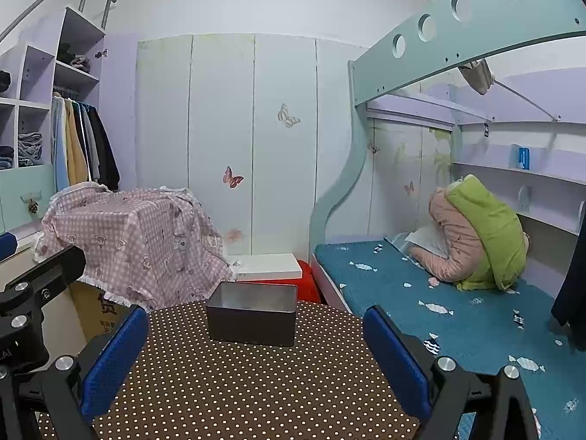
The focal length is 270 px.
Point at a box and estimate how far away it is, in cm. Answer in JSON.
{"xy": [246, 313], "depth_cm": 40.0}
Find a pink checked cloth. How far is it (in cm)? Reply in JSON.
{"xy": [152, 248], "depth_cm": 101.2}
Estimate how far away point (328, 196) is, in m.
1.650
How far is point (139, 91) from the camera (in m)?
1.435
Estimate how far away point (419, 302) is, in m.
0.980
